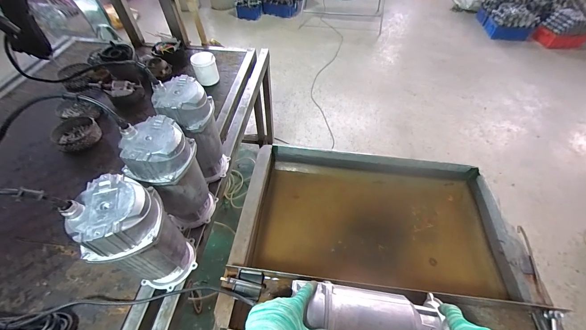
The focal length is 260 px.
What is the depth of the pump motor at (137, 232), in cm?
52.4
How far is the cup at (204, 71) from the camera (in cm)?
107.2
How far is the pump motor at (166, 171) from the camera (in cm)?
61.4
